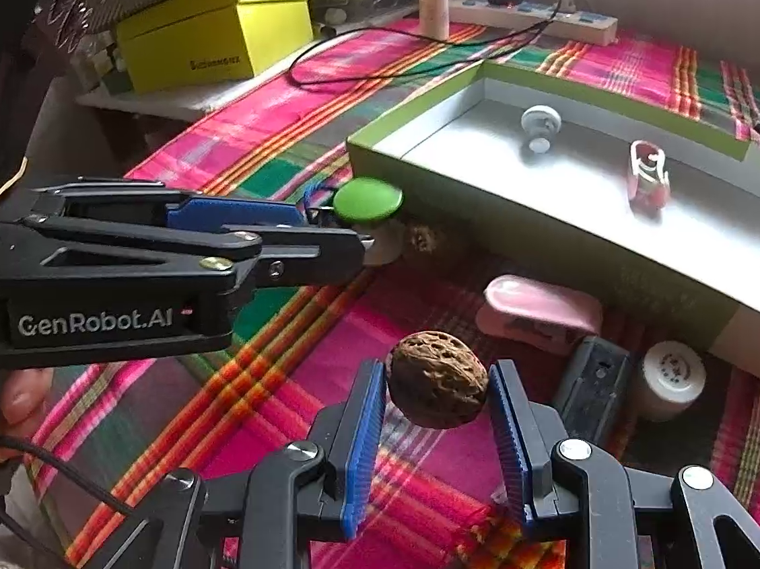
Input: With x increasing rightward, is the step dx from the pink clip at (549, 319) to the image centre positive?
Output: no
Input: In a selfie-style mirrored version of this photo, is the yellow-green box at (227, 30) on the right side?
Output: yes
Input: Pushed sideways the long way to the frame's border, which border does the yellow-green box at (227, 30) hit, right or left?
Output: right
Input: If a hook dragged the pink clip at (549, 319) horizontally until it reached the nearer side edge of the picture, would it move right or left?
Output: right
